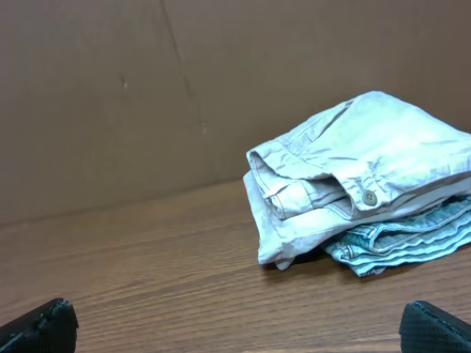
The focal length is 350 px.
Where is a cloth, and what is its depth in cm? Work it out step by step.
Location: (418, 239)
Endpoints: (419, 214), (433, 259)
Apparent span = sqrt((433 - 419)**2 + (259 - 214)**2) = 47 px
True span ~ 4.6 cm
Distance = focal length * true span / apparent span = 350 * 4.6 / 47 = 34.3 cm
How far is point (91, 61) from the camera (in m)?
0.54
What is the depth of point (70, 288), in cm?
46.7
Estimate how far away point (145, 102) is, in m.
0.57
